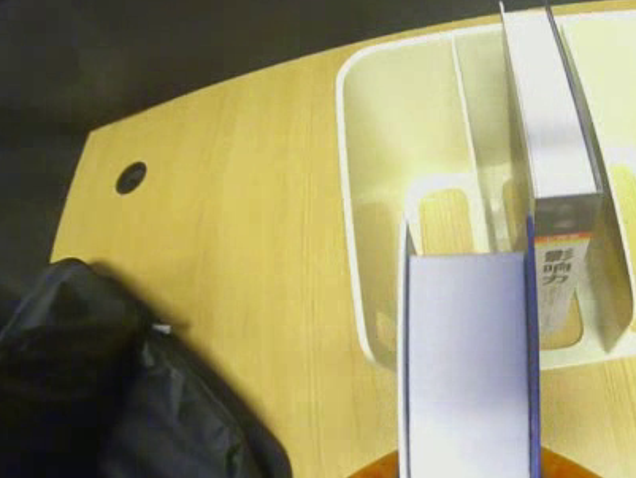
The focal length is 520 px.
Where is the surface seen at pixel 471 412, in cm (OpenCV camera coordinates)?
(3.5, 4.8, 11.4)

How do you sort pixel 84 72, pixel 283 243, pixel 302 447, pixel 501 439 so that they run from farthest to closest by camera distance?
pixel 84 72, pixel 283 243, pixel 302 447, pixel 501 439

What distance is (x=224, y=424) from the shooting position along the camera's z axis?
39.9 centimetres

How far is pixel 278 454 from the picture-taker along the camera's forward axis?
40.5cm

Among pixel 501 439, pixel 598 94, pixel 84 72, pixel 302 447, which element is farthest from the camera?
pixel 84 72

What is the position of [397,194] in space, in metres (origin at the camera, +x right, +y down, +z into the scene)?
(0.072, -0.046, 0.465)

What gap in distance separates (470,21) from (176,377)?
0.55 meters

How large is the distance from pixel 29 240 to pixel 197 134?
13.34 inches

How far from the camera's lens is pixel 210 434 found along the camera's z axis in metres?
0.40

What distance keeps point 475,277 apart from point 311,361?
0.35 meters

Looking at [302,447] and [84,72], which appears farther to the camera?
[84,72]

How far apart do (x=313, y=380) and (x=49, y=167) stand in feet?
2.06

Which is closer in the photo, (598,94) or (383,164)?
(598,94)

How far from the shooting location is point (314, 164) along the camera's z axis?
1.860 feet

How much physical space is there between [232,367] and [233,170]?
26.8 centimetres

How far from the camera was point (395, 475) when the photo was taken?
0.13 m

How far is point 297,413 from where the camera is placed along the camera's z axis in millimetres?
434

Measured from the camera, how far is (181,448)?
0.41 metres

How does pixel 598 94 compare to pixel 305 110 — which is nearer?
pixel 598 94

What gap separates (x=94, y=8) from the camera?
523 millimetres

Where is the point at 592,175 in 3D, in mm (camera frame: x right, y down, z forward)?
(111, -31, 187)

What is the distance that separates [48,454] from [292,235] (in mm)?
363

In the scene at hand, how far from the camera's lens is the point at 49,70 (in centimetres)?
62.0
